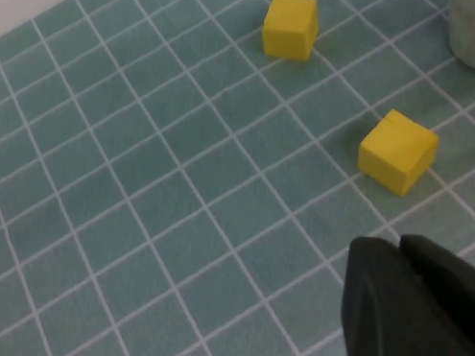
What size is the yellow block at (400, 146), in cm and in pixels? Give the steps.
True span ~ 4.7 cm
Endpoints: (378, 181), (416, 123)
Span in pixels = sqrt((416 - 378)**2 + (181 - 123)**2) = 69 px
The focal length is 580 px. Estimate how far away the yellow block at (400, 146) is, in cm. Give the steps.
Distance = focal length * true span / span in pixels = 580 * 4.7 / 69 = 39.5 cm
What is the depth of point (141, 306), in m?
0.412
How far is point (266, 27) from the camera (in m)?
0.475
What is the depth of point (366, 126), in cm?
44.3
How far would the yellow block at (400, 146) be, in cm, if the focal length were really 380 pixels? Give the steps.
Distance = focal length * true span / span in pixels = 380 * 4.7 / 69 = 25.9 cm
